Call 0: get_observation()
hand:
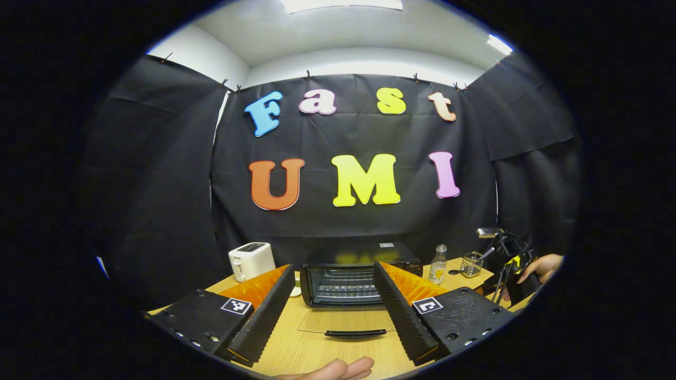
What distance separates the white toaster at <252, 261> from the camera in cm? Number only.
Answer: 51.2
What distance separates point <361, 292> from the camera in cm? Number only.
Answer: 43.6
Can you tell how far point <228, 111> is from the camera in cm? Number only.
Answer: 80.1
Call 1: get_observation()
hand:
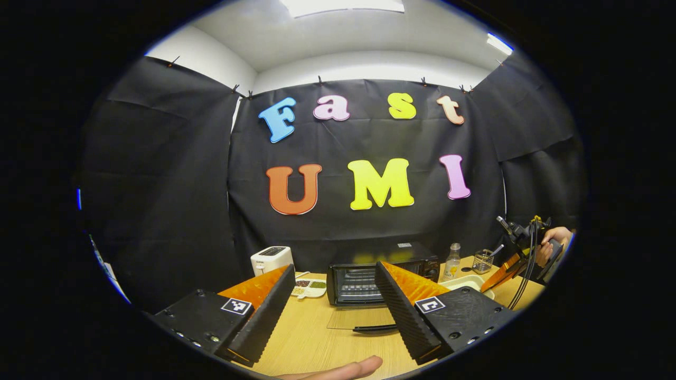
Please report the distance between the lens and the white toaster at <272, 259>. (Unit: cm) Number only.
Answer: 55.1
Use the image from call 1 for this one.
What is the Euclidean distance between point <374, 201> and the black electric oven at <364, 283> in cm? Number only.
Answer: 43.8
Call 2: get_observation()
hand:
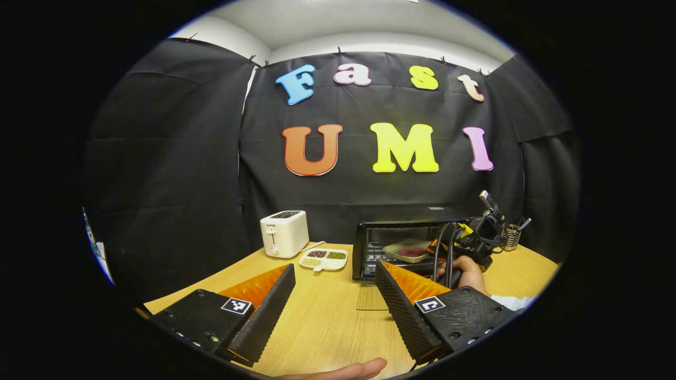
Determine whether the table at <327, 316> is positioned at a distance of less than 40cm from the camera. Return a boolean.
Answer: True
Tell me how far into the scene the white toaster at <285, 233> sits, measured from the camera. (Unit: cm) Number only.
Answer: 51.3
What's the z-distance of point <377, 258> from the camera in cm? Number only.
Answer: 43.5
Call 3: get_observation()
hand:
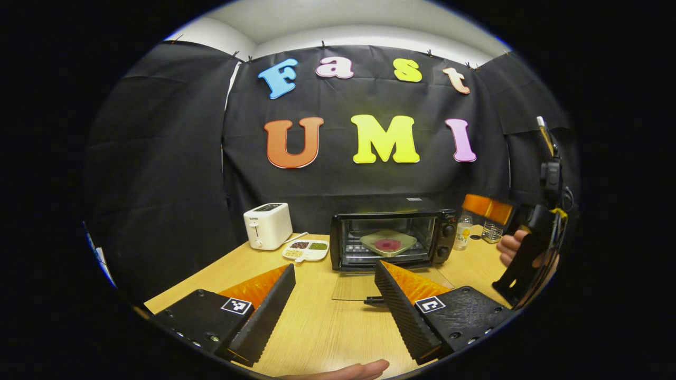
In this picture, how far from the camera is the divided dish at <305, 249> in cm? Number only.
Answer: 52.9
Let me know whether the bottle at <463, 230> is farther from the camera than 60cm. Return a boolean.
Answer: False
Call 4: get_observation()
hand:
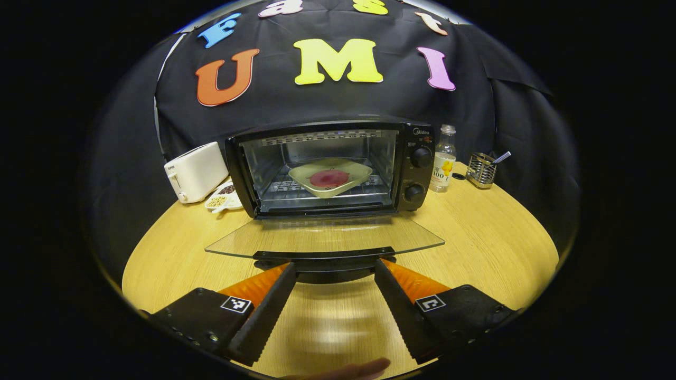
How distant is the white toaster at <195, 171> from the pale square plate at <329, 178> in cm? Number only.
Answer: 39.3
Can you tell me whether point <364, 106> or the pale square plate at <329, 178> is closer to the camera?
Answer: pale square plate at <329, 178>
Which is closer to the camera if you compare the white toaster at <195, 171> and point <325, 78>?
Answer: white toaster at <195, 171>
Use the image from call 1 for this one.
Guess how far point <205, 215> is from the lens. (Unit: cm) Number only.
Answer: 66.7
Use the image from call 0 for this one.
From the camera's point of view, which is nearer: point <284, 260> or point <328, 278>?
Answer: point <328, 278>
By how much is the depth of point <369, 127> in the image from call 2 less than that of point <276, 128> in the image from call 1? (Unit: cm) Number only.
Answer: 14.9
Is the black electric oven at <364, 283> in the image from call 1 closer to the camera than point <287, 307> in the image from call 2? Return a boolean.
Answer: False
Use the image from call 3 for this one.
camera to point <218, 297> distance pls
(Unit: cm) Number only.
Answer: 6.0
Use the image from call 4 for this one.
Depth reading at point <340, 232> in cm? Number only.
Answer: 28.2
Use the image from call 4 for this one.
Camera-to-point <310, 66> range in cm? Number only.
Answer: 43.6
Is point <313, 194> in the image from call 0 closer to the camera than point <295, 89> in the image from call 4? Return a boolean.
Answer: False
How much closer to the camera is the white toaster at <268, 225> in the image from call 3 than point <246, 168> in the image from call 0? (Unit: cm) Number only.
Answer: 28.5
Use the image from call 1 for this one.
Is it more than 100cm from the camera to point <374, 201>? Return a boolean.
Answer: False
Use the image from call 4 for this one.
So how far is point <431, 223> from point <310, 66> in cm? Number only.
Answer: 66.1
